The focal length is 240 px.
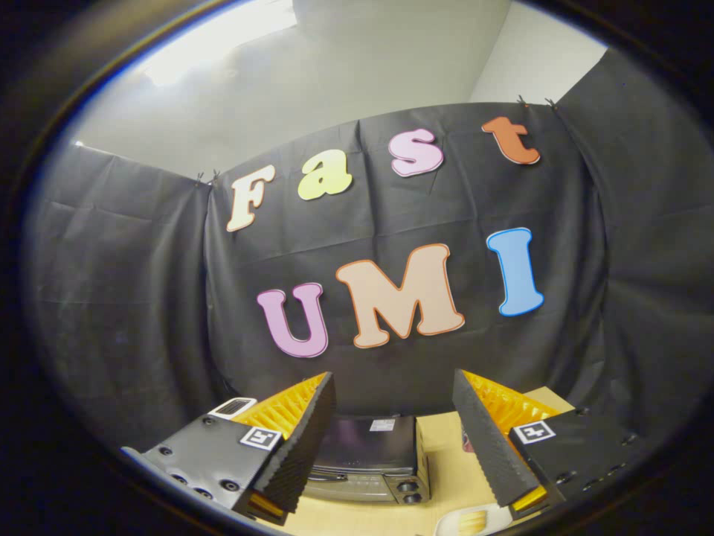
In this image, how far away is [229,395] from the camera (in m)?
0.90

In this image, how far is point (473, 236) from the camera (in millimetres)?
677

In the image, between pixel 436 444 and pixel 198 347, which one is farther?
pixel 198 347

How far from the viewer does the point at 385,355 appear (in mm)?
720

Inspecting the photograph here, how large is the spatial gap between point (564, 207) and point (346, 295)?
2.779ft

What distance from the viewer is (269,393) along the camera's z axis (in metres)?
0.85

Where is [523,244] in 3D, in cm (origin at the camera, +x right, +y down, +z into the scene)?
(51.3, -9.1, 62.7)

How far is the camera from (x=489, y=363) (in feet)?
2.07

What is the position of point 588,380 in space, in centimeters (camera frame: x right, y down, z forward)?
(86.4, 49.6, 50.2)

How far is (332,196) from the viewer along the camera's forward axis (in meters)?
0.84

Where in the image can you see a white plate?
(451,523)

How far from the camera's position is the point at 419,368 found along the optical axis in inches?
27.05

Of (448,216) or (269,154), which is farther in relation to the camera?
(269,154)

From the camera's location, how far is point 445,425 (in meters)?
0.58

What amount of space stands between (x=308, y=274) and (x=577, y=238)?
0.95 m

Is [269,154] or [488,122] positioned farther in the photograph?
[269,154]

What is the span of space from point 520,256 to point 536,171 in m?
0.39

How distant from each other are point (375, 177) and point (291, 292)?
547 millimetres

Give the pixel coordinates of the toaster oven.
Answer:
[371,454]

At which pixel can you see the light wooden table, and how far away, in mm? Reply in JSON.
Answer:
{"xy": [443, 447], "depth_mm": 463}
